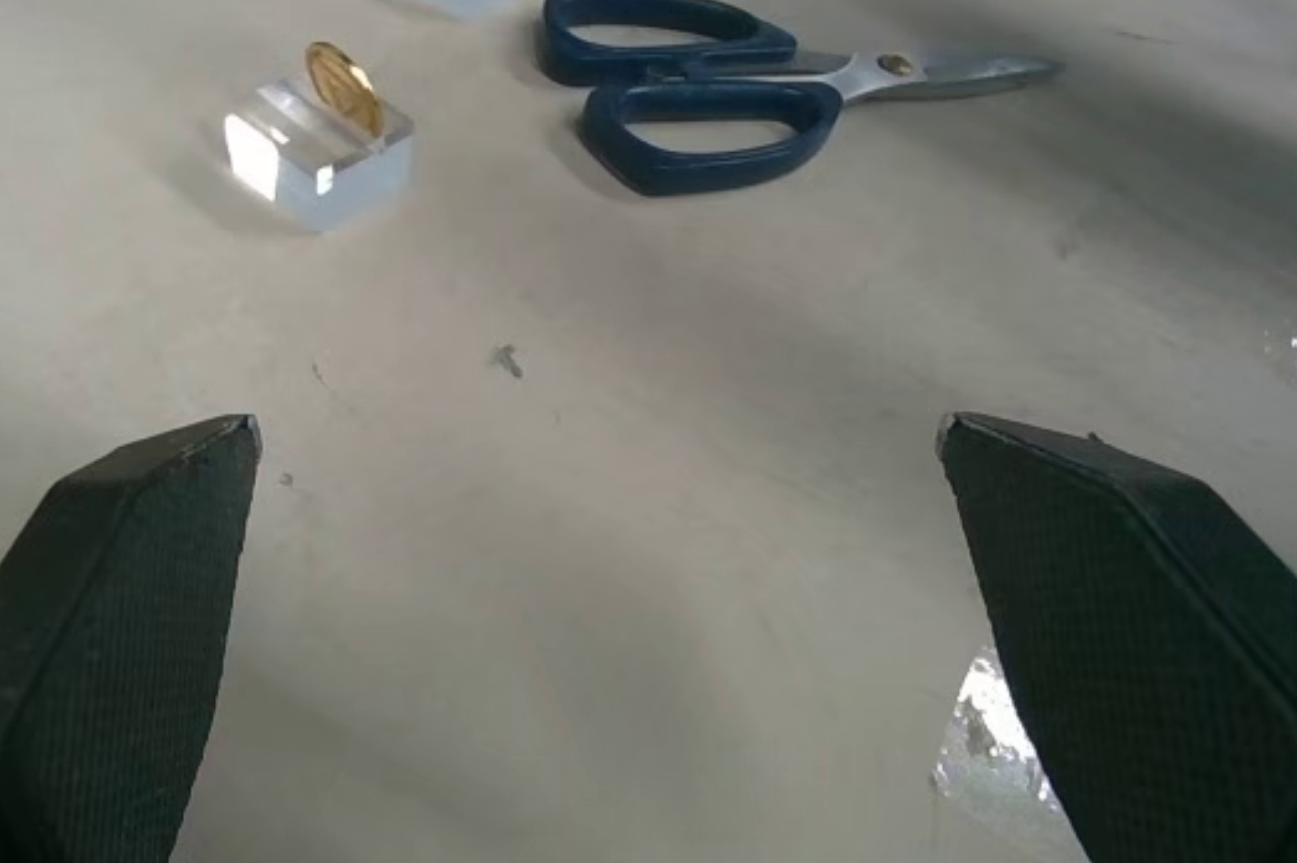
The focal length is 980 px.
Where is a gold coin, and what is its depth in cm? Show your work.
Location: (343, 85)
Edges: (307, 49), (382, 125)
Size in the image = √((382 - 307)² + (125 - 49)²) = 107 px
Actual size ≈ 2.4 cm
Depth = focal length · actual size / size in the image = 980 · 2.4 / 107 = 22.0 cm
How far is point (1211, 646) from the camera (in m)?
0.063
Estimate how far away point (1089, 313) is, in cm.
24.5
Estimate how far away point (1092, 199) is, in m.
0.274
